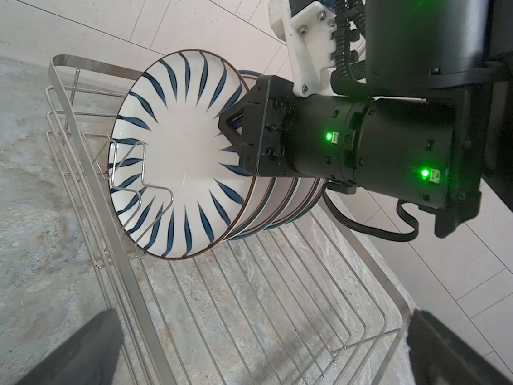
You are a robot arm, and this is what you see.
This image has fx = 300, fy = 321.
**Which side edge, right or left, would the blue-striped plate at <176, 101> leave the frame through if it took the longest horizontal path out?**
Right.

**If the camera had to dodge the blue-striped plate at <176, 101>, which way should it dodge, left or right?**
Right.

